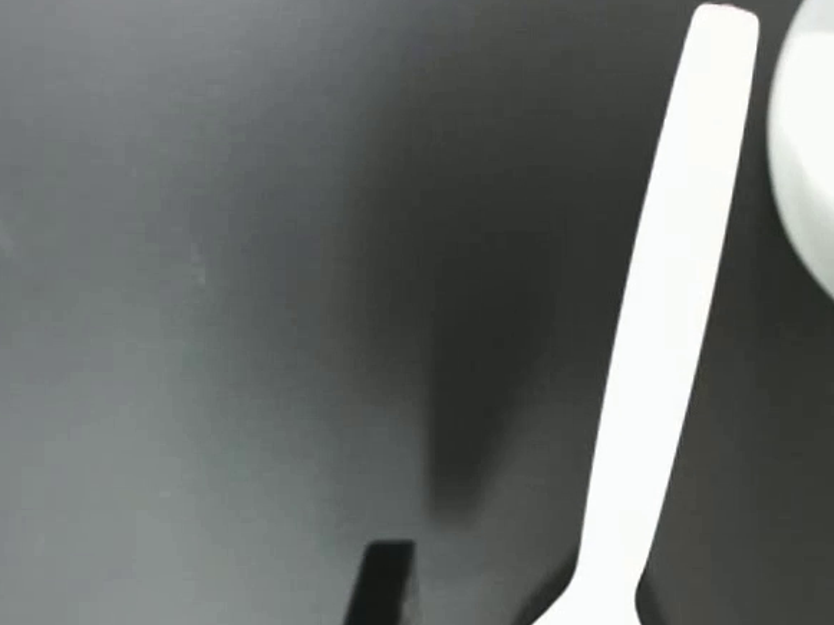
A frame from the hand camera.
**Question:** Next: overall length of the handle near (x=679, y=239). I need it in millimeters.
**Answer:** 93

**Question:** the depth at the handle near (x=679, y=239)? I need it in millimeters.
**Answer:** 163

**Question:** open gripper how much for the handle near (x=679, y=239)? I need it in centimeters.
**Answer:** 1.4

